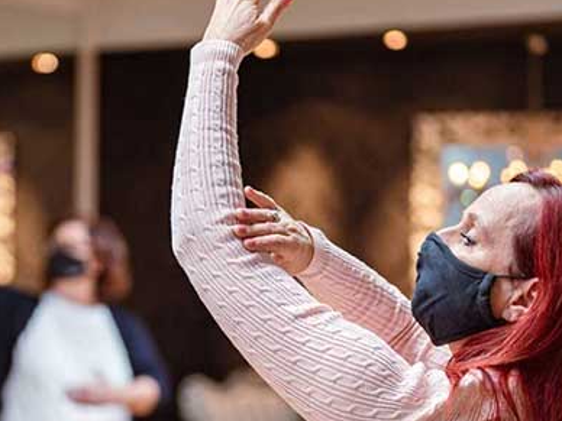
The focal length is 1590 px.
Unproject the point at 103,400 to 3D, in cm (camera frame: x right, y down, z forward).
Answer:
(-57, 60, 507)

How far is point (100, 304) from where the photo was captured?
18.0ft

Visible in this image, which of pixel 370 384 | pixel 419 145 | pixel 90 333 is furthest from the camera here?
pixel 419 145

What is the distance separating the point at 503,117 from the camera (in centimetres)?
784

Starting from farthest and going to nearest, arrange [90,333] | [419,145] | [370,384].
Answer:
[419,145] > [90,333] > [370,384]

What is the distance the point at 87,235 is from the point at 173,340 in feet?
10.2

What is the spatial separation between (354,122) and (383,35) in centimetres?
53

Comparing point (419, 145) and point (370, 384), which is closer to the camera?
point (370, 384)

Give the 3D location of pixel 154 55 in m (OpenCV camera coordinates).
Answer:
(-0.69, -0.85, 8.69)

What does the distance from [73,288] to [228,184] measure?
12.9 ft

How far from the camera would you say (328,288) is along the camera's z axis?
181cm

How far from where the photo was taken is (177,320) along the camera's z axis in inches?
340

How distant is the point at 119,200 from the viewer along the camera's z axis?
8.80 m

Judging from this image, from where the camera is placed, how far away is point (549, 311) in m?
1.63

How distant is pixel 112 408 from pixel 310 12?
3.28 metres

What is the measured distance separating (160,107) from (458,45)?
179 cm

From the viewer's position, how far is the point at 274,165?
333 inches

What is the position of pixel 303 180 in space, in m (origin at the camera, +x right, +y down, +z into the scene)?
(0.12, -0.16, 8.37)

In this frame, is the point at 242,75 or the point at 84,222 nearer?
the point at 84,222

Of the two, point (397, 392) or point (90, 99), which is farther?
point (90, 99)

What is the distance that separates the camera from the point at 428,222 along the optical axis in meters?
8.01

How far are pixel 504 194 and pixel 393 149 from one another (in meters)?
6.45

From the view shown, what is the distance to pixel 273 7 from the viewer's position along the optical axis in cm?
166
